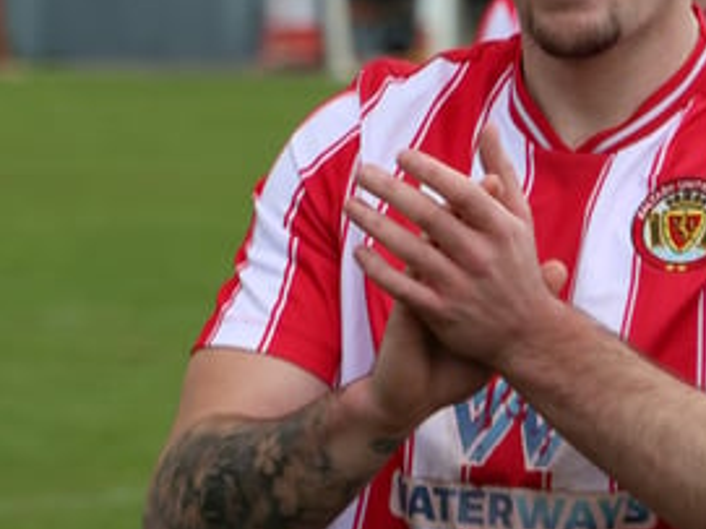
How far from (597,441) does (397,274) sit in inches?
11.4

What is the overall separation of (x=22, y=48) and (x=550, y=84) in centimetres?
5938

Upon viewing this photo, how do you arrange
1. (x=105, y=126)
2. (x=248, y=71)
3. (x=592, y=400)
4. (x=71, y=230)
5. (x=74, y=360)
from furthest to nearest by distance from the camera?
(x=248, y=71)
(x=105, y=126)
(x=71, y=230)
(x=74, y=360)
(x=592, y=400)

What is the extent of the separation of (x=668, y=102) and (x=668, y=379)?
0.78 meters

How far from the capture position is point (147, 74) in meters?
61.1

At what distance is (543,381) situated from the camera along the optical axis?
5.99 metres

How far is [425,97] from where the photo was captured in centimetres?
706

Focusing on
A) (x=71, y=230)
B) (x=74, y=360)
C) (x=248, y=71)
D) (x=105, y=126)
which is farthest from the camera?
(x=248, y=71)

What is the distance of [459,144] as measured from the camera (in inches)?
274

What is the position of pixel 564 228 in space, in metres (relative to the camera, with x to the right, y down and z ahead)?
(0.23, -0.04, 6.76)

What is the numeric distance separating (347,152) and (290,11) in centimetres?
5587

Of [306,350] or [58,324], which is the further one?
[58,324]

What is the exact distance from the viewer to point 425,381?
603 centimetres

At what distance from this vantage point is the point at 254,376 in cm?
675

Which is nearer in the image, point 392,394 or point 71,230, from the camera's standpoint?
point 392,394

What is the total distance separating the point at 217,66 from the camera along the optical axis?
66558mm

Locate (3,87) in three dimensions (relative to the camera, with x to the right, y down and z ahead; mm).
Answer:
(-3155, -1602, 56656)

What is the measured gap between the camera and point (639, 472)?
19.7 feet

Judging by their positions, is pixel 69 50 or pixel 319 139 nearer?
pixel 319 139

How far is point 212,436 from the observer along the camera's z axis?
6.56 metres

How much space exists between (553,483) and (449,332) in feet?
2.44

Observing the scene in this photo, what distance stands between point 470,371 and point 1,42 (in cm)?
6002

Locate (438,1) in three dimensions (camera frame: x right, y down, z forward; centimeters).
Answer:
(79, -243, 5773)
